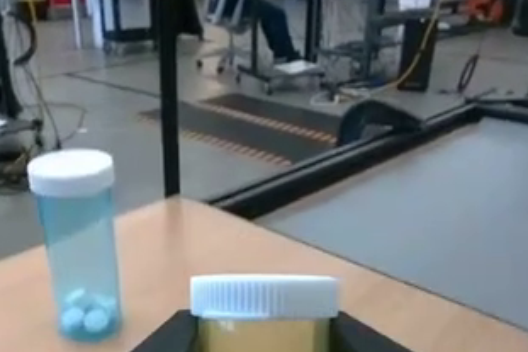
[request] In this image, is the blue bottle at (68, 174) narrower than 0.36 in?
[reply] no
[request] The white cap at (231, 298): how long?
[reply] approx. 1.0 in
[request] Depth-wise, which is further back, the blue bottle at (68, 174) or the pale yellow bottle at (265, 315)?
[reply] the blue bottle
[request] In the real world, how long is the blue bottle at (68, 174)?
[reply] approx. 2.6 in
